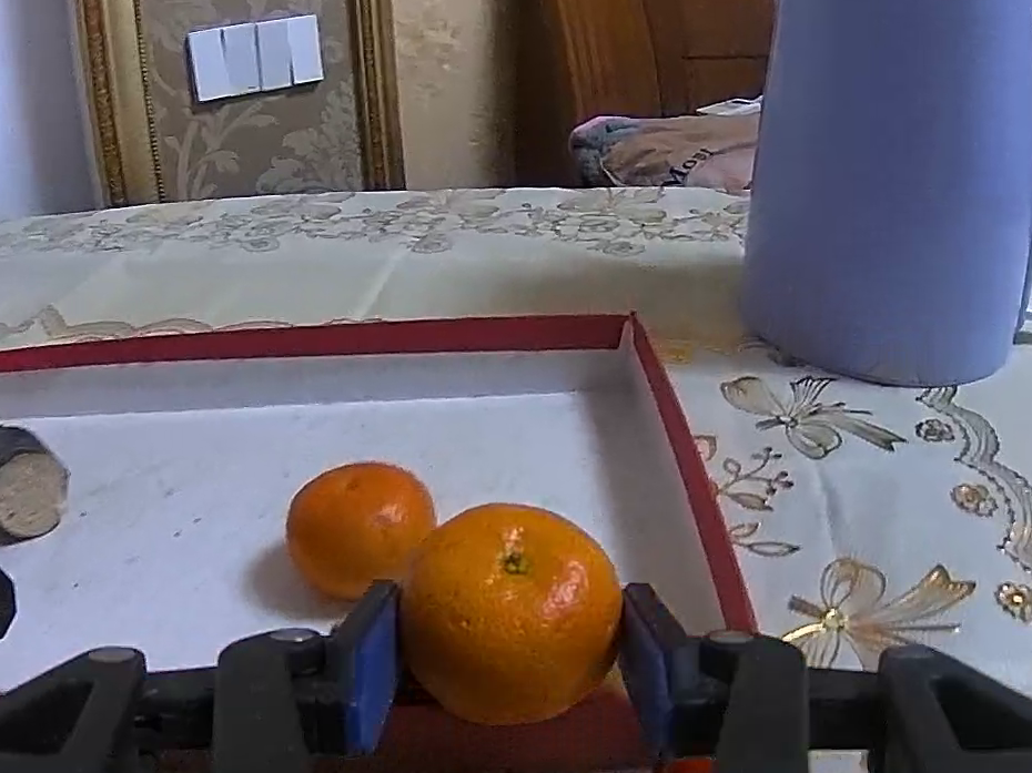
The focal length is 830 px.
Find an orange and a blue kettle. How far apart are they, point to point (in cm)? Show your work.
Orange: pixel (511, 593), depth ≈ 12.7 cm
Blue kettle: pixel (906, 207), depth ≈ 32.4 cm
Gap across the image ≈ 20.6 cm
Depth gap = 32.4 − 12.7 = 19.7 cm
Distance = √(gap across the image² + depth gap²) = √(20.6² + 19.7²) = 28.5 cm
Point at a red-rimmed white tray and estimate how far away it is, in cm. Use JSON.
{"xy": [190, 443], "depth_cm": 32.5}
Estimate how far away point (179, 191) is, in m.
0.97
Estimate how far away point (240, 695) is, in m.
0.08
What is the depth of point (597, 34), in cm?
117.6
